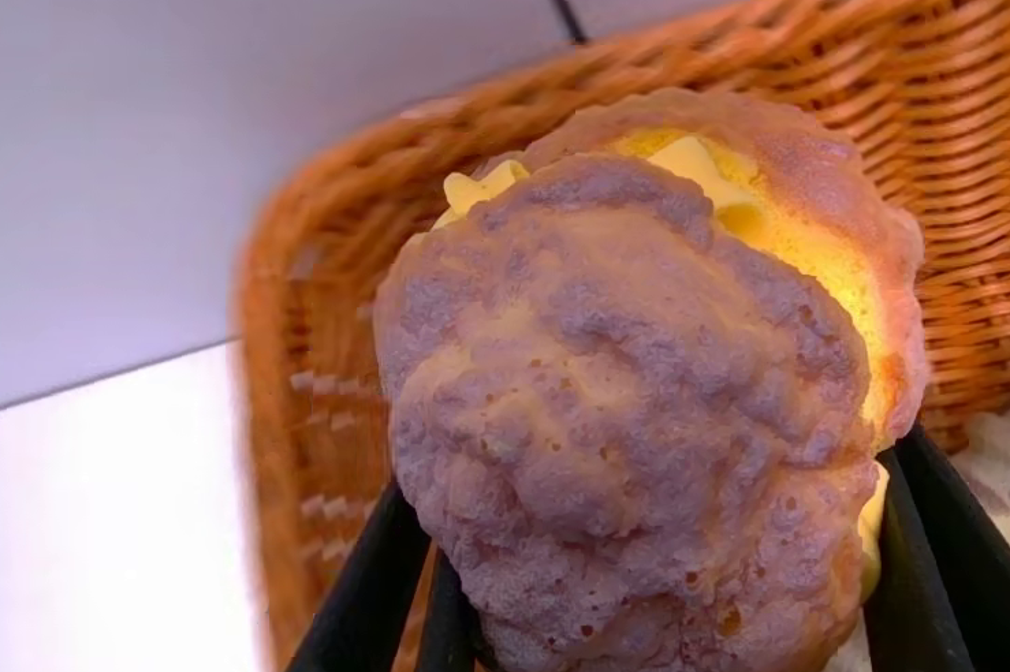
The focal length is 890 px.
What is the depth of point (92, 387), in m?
0.307
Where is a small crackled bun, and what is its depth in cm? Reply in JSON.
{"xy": [626, 379], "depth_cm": 8.9}
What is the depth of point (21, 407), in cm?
31.5
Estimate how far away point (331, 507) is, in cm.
18.6
